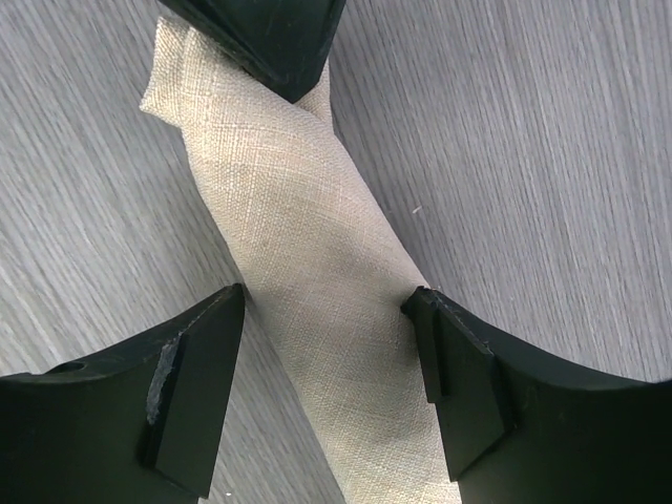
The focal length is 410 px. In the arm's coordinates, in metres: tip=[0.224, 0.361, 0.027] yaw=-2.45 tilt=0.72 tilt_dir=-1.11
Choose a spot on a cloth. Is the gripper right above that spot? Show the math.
Cloth: pixel (330, 275)
Going straight down, the gripper lands at: (329, 301)
Gap right in the picture ≈ -0.003 m
Gap up in the picture ≈ 0.013 m
Picture right, in the arm's axes = (cos(yaw), sin(yaw)) = (cos(-2.45), sin(-2.45)) = (-0.770, -0.638)
Picture up, in the arm's axes = (-sin(yaw), cos(yaw)) = (0.638, -0.770)
Move = gap right * picture right + gap up * picture up = -0.003 * (-0.770, -0.638) + 0.013 * (0.638, -0.770) = (0.011, -0.008) m
Goal = tip + move = (0.224, 0.361) + (0.011, -0.008) = (0.235, 0.353) m
Distance to move = sqrt(0.011^2 + (-0.008)^2) = 0.014 m
Lined up (within 0.02 m)? 0.014 < 0.02, so yes
